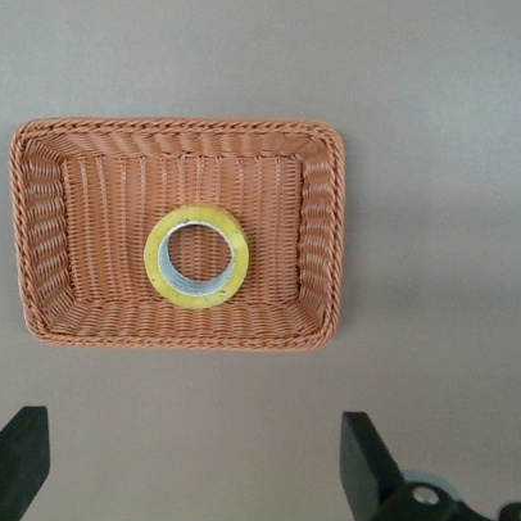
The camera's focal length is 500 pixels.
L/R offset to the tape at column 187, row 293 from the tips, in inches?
Left by 1.3 inches
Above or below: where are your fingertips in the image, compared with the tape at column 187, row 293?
Below
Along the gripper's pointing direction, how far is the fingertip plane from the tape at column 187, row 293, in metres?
Around 0.384 metres
